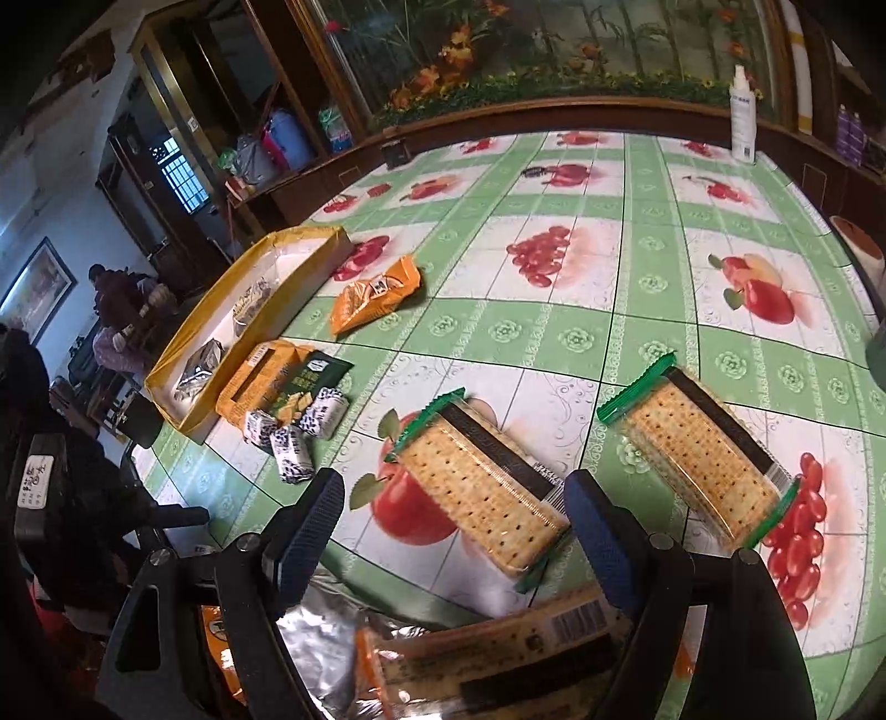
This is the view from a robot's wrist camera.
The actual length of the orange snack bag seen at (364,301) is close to 88 mm.
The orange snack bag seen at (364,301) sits 279 mm from the camera.
